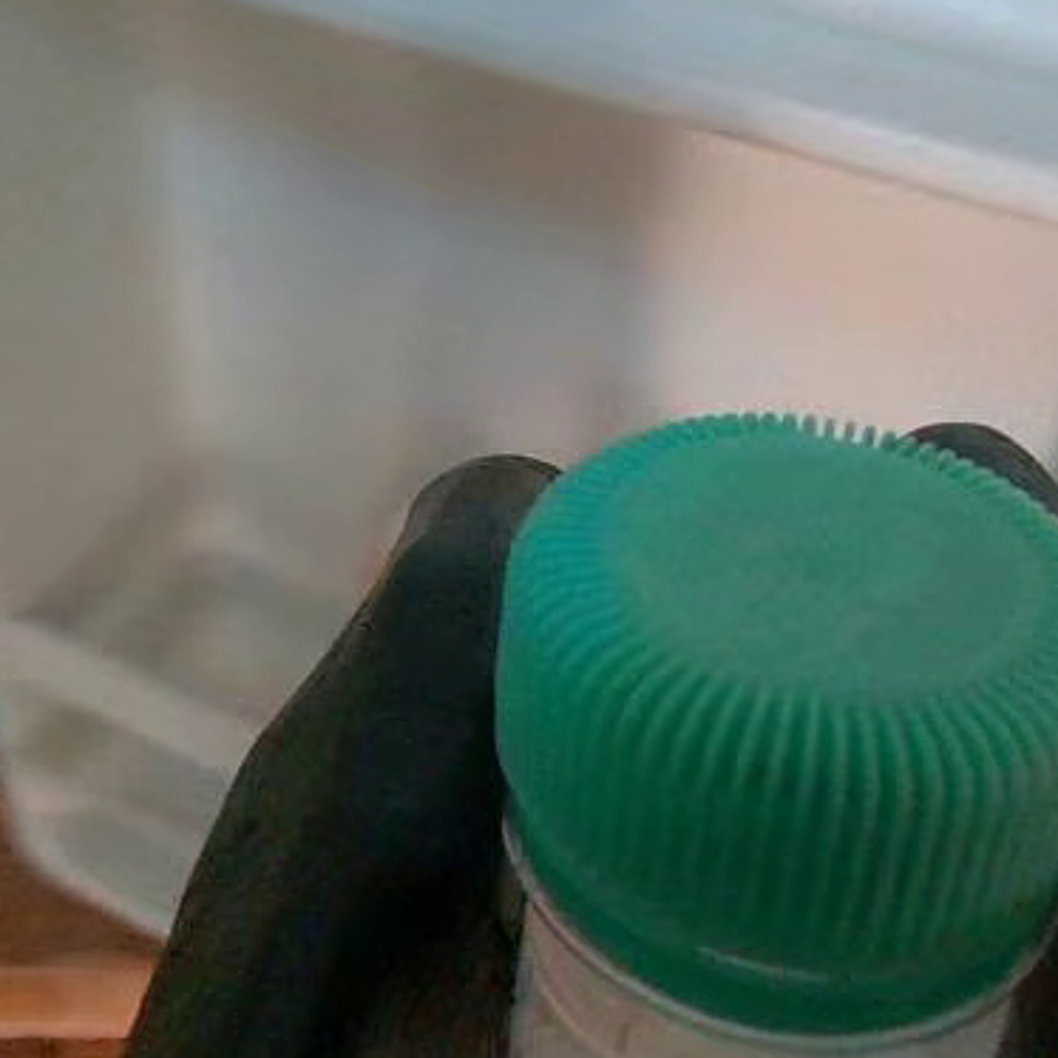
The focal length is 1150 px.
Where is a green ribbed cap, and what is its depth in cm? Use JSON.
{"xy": [826, 662], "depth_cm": 5.7}
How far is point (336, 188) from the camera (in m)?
0.310
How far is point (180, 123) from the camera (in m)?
0.316
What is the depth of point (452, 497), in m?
0.075
